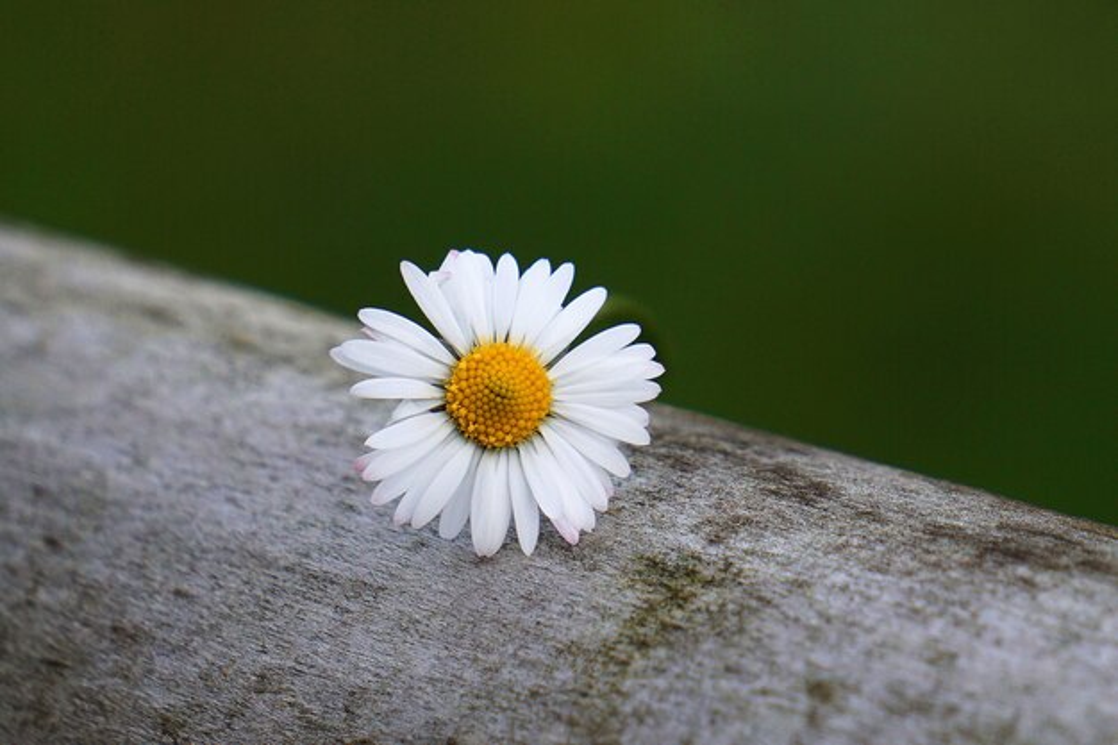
camera to the white daisy distance pls
Give it in inches. Answer: 5.3 inches
Please work out how wide the white daisy is. Give it in inches. Answer: 0.9 inches
For this image, determine the depth of the white petal located at (388, 359). Give it in inches. Answer: 5.3 inches
